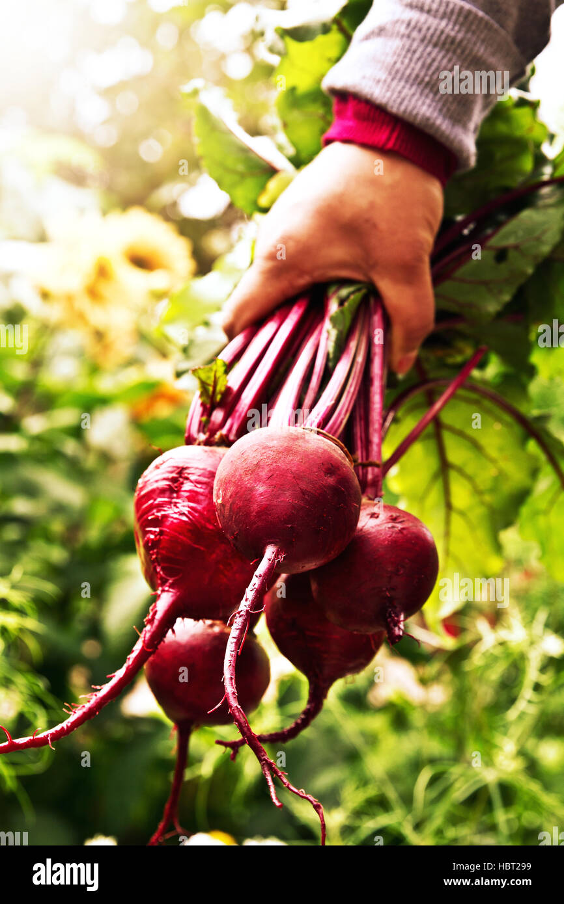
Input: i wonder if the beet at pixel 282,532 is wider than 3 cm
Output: Yes.
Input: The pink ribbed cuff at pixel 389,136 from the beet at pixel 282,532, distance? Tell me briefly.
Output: Roughly 20.7 cm.
